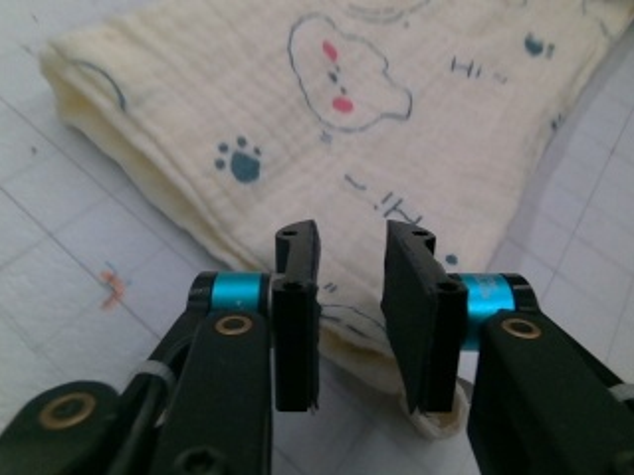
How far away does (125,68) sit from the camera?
0.130 meters

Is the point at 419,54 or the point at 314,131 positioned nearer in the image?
the point at 314,131

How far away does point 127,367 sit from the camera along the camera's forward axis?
10.2cm

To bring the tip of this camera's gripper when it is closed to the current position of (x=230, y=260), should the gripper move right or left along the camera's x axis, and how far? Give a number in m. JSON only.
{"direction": "left", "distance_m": 0.032}

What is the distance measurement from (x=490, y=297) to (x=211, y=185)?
85 millimetres

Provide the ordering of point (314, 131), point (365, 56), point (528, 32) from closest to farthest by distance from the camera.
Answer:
1. point (314, 131)
2. point (365, 56)
3. point (528, 32)

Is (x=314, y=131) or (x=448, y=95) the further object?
(x=448, y=95)

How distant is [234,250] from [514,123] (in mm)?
133

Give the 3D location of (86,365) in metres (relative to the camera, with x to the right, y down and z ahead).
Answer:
(-0.055, 0.030, 0.100)

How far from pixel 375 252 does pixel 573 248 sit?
0.252 feet

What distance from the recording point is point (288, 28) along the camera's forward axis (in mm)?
167

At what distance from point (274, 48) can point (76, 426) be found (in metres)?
0.145

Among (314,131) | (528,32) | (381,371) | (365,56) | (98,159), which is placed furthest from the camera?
(528,32)

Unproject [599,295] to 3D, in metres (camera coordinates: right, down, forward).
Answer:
(0.094, 0.019, 0.143)

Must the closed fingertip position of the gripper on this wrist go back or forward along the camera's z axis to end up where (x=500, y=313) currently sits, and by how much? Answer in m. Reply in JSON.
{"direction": "back", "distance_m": 0.044}

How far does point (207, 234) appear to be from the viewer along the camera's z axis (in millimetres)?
123

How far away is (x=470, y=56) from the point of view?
0.644 feet

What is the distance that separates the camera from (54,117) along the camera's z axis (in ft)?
0.450

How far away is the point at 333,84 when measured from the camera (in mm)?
167

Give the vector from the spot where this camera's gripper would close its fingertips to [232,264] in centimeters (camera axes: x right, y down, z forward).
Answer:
(-3.1, 0.0, 0.7)

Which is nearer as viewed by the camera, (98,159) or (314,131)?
(98,159)

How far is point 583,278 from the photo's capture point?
0.478 ft

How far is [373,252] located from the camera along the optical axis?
128 mm

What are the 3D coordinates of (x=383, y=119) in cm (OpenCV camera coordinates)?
(2.6, -4.6, 16.7)

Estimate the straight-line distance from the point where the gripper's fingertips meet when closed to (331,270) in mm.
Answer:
4

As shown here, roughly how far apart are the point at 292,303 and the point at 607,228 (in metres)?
0.146

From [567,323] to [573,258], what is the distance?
0.027 metres
